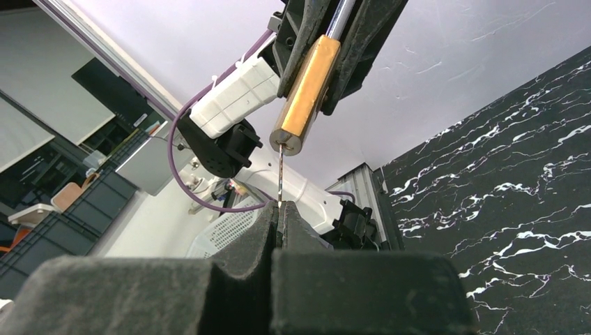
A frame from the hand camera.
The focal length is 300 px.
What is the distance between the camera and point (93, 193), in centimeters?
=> 226.0cm
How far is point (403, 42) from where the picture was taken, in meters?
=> 0.684m
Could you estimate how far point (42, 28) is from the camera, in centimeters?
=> 294.7cm
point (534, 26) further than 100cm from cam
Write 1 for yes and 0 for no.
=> 0
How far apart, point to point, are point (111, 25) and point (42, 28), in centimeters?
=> 324.2cm
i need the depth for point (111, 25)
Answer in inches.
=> 27.0in
